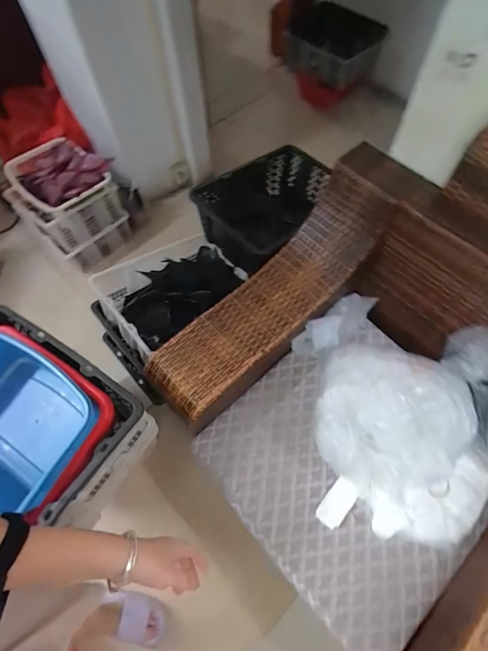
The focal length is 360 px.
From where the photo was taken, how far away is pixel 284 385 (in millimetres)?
1011

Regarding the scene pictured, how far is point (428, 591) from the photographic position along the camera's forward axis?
788 mm

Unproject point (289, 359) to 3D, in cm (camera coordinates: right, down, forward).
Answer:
(13.4, 10.1, 104.7)

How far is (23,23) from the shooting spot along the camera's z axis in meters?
1.329

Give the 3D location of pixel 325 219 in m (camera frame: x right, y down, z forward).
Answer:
(0.224, -0.289, 0.976)

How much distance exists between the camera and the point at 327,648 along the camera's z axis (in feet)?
3.419

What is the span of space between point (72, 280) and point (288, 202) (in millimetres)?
1050

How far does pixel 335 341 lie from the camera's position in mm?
1016

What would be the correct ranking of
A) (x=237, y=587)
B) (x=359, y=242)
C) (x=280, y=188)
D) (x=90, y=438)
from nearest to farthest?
(x=90, y=438), (x=359, y=242), (x=237, y=587), (x=280, y=188)

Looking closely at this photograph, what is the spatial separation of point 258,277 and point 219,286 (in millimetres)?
263

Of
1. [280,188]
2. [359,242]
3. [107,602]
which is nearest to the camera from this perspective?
[359,242]

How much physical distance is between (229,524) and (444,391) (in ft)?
3.418

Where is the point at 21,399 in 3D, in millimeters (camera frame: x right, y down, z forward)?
(-546, 182, 875)

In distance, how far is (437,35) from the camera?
0.698 meters

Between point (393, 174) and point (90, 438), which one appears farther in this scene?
point (393, 174)

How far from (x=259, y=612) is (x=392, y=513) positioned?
586mm

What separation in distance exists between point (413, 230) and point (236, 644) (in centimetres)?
126.7

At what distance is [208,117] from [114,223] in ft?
2.518

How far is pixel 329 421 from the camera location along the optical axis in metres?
0.809

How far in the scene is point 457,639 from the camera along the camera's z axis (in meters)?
0.652

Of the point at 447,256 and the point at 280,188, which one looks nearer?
the point at 447,256

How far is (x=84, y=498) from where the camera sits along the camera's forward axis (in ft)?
2.391

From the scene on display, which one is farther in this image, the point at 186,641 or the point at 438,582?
the point at 186,641
